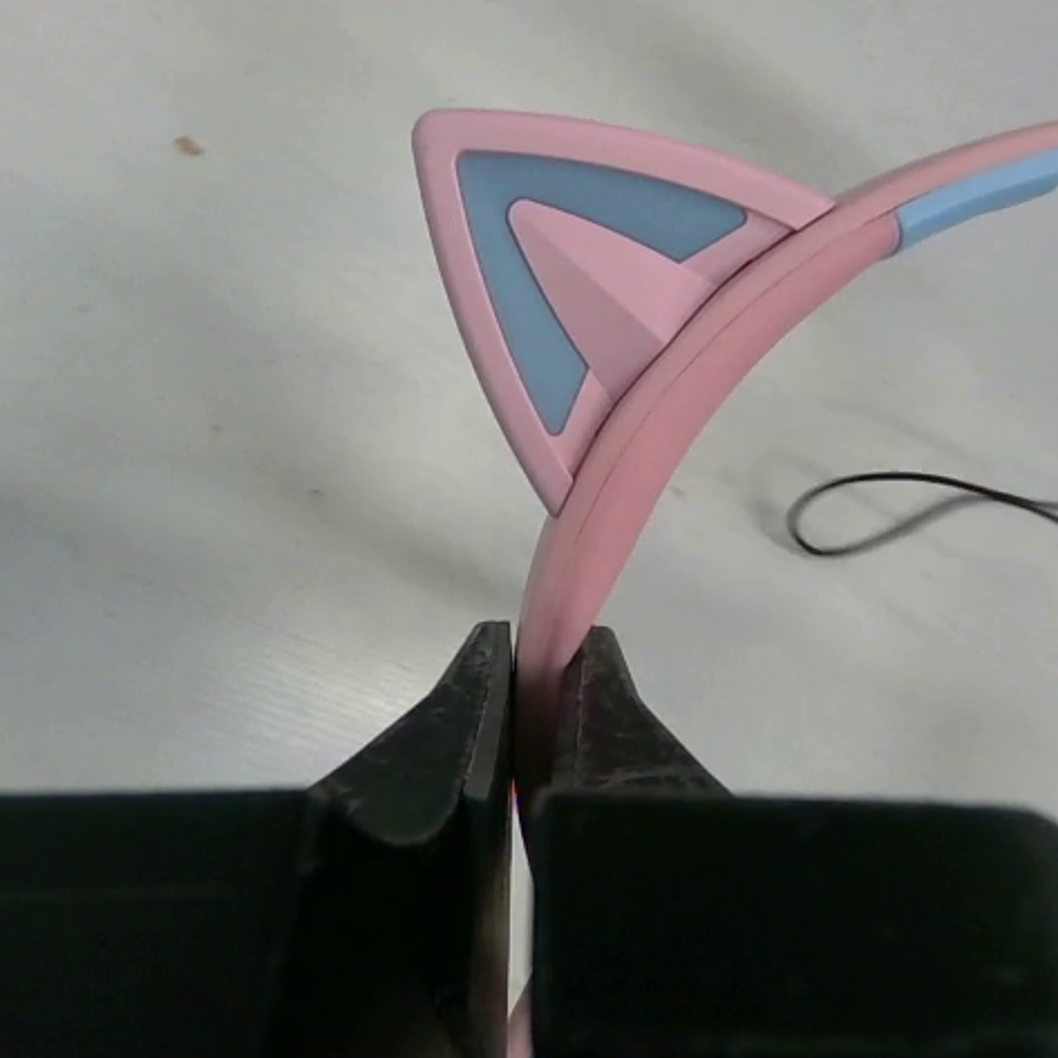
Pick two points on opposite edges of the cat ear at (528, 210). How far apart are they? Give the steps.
True size ≈ 4.1 cm
Opposite edges: (424, 116), (672, 339)
Size in the image = √((672 - 424)² + (339 - 116)²) = 334 px
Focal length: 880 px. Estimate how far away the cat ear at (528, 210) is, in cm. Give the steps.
Depth = focal length × true size / size in the image = 880 × 4.1 / 334 = 10.8 cm
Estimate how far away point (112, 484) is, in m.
0.254
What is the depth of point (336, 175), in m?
0.262
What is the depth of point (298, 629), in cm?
27.8
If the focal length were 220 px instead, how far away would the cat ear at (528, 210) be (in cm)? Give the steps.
Depth = focal length × true size / size in the image = 220 × 4.1 / 334 = 2.7 cm
